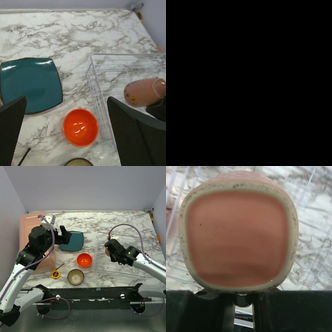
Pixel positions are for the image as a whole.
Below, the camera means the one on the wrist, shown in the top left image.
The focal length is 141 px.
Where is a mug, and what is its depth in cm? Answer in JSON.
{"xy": [145, 91], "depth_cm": 36.1}
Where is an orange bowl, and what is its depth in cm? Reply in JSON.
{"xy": [80, 126], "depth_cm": 44.8}
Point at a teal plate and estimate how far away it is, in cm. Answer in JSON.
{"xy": [30, 83], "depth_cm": 45.1}
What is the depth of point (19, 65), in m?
0.456
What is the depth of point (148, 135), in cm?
7.1
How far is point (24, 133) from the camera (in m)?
0.418
